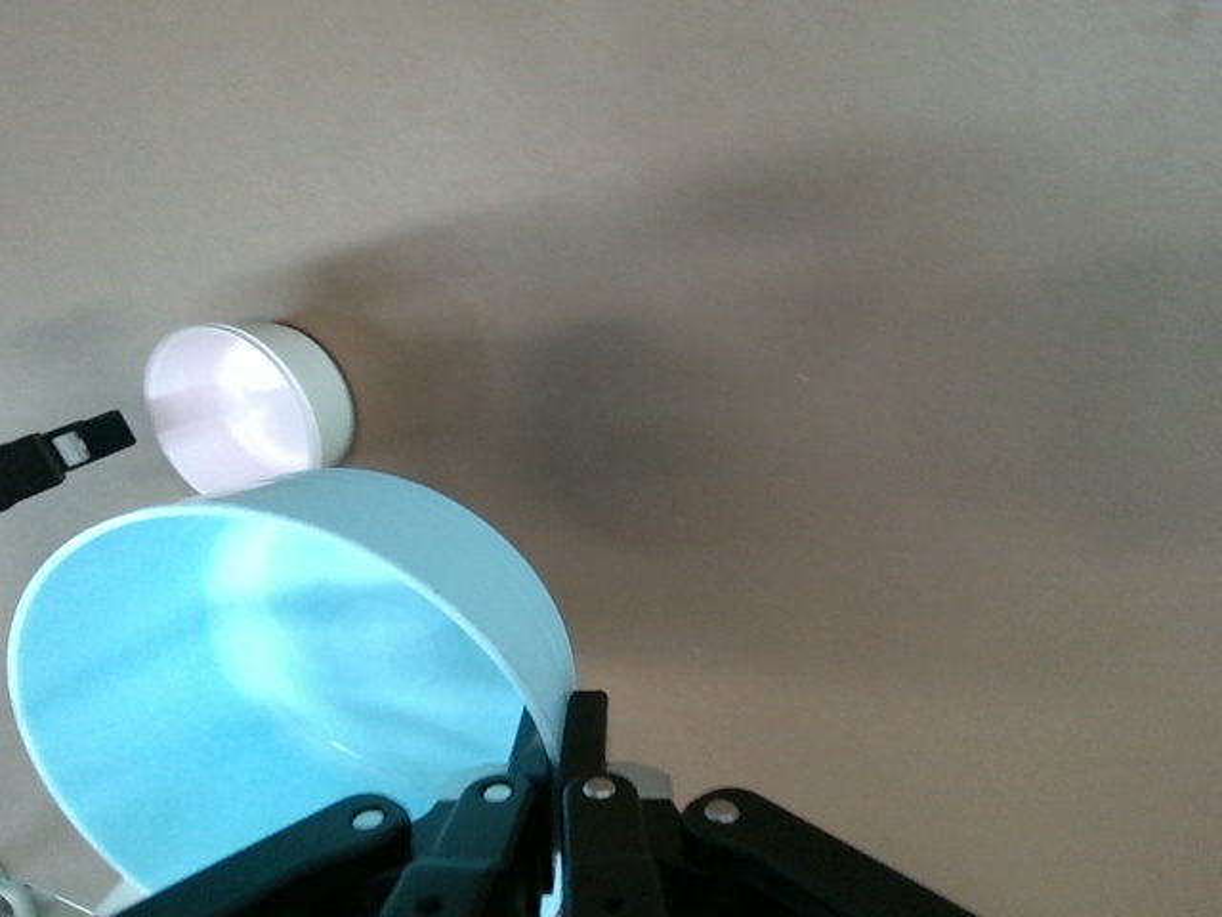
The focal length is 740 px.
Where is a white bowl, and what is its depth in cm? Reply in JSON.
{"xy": [312, 383], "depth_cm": 42.0}
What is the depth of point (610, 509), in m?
0.42
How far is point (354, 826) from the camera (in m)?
0.11
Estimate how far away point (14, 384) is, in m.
0.61
